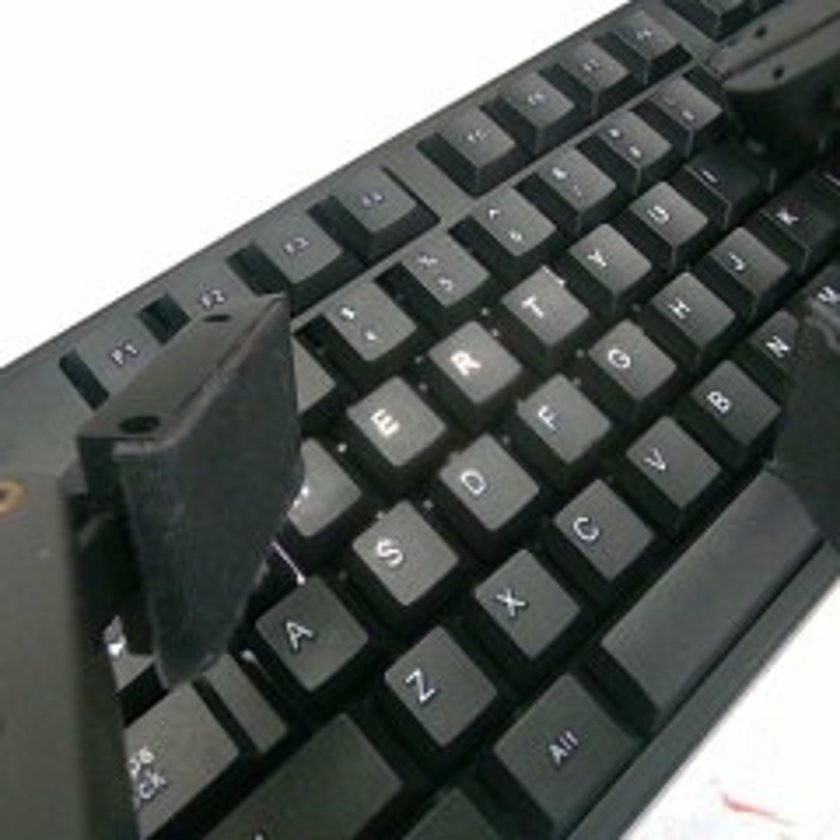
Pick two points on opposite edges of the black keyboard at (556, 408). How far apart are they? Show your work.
Actual size ≈ 13.0 cm
Edge pixels: (397, 138), (730, 702)
Size in pixels = sqrt((730 - 397)^2 + (702 - 138)^2) = 655 px
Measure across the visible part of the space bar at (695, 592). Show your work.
Actual size ≈ 1.6 cm
Edge pixels: (668, 567), (741, 633)
Size in pixels = sqrt((741 - 668)^2 + (633 - 567)^2) = 98 px
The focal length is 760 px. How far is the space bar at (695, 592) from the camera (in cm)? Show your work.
Distance = focal length * actual size / size in pixels = 760 * 1.6 / 98 = 12.4 cm
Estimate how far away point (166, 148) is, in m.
0.181
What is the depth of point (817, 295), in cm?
15.9
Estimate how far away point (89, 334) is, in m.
0.137
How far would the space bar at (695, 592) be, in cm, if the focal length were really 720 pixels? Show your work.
Distance = focal length * actual size / size in pixels = 720 * 1.6 / 98 = 11.8 cm
